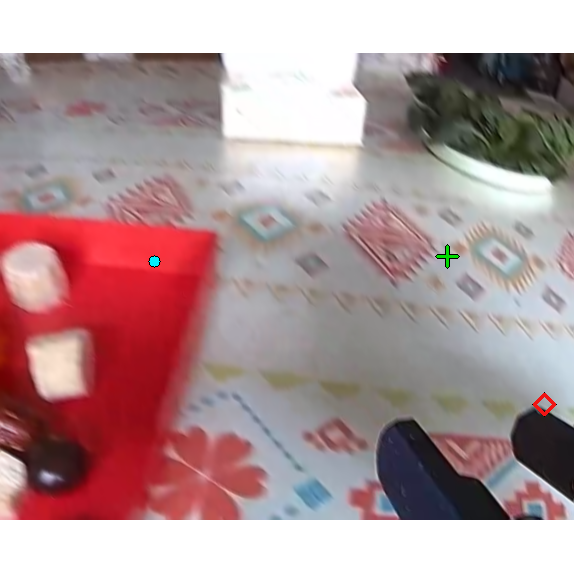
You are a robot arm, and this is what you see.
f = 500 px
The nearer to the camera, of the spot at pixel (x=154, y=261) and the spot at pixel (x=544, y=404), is the spot at pixel (x=544, y=404).
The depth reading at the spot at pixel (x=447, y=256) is 36 centimetres.
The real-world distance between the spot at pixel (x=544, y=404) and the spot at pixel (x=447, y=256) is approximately 14 centimetres.
